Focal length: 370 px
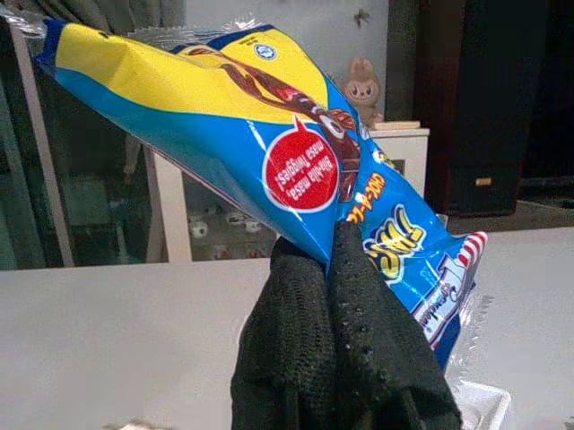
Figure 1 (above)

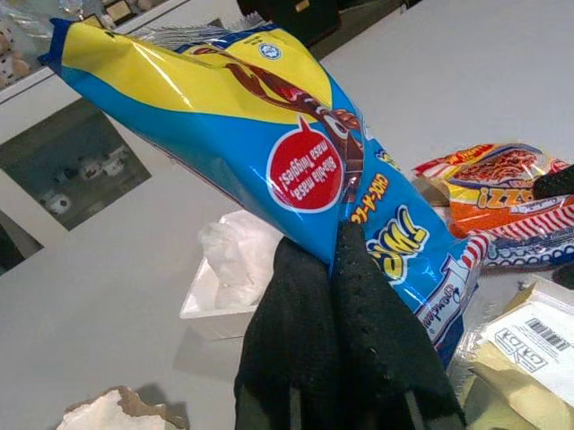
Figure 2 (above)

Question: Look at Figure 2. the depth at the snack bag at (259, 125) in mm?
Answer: about 85 millimeters

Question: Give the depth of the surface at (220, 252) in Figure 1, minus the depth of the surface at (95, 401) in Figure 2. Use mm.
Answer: 855 millimeters

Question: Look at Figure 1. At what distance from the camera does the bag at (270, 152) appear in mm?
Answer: about 79 millimeters

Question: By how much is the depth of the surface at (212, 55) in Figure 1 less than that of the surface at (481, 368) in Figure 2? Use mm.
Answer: 49 millimeters

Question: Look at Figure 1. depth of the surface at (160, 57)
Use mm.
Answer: about 69 millimeters

